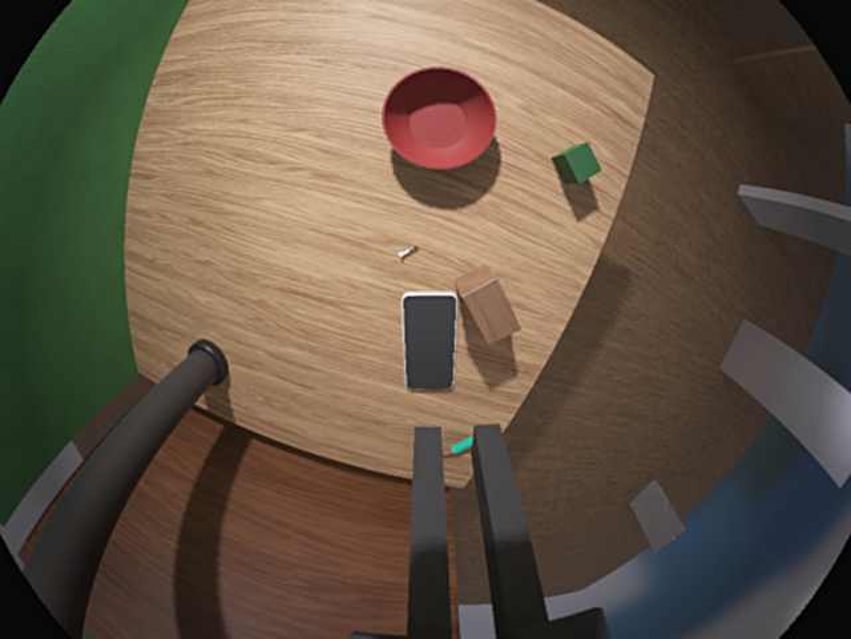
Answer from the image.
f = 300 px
**Question:** how far is the phone in front of gripper along the direction its pointing
**Answer:** 29.7 centimetres

**Question:** in my own camera frame should I move up or down so I'm pointing straight at the spot at 314,242
**Answer:** up

**Question:** Please report the left/right offset of the phone from the gripper.
**Answer:** left by 0.5 centimetres

**Question:** Which direction, up or down in its own view, must the hand go to point right at the block at 576,164?
**Answer:** up

